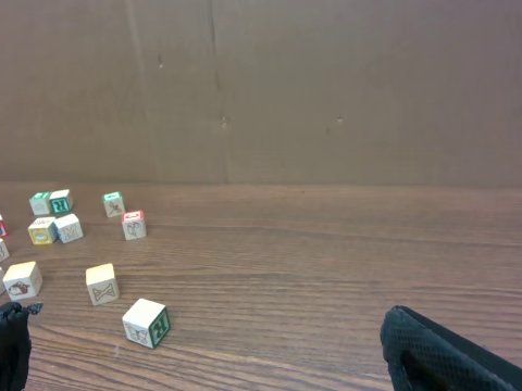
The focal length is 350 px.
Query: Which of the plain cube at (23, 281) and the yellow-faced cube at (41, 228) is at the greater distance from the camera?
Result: the yellow-faced cube
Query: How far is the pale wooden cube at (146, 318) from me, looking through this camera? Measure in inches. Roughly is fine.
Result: 13 in
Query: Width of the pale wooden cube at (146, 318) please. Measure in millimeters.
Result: 43 mm
